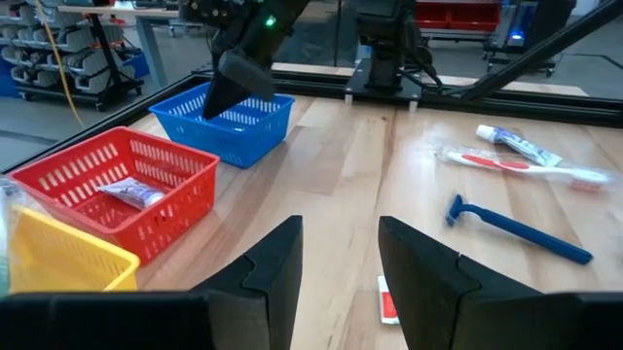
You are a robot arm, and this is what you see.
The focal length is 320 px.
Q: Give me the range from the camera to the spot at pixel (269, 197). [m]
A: 0.336 meters
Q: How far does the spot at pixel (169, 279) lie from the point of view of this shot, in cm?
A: 25.2 centimeters
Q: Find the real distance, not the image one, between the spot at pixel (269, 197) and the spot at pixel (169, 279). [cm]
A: 12.4 centimeters
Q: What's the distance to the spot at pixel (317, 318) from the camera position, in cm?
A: 22.4 centimeters
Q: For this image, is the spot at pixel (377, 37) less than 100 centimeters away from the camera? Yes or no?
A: yes
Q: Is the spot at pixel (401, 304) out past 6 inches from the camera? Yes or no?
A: no
